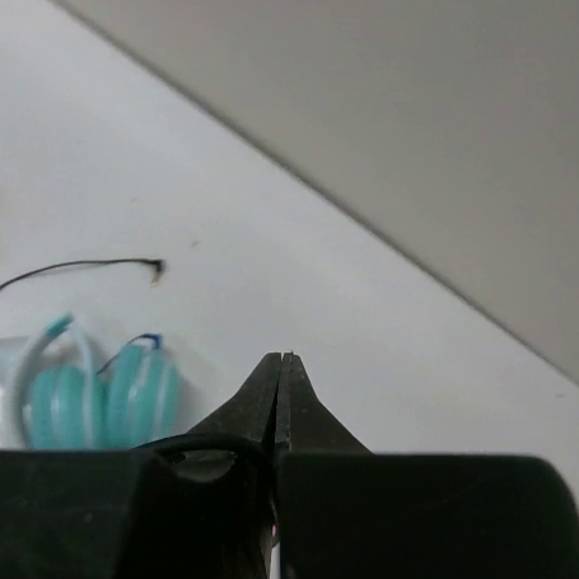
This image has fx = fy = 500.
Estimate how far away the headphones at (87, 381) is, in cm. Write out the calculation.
Actual span ≈ 13.4 cm
Edges: (8, 381), (178, 381)
Apparent span = 178 - 8 = 170 px
Depth = focal length × actual span / apparent span = 500 × 13.4 / 170 = 39.4 cm
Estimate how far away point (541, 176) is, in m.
0.395
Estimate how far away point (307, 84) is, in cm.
47.1
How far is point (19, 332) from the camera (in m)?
0.461
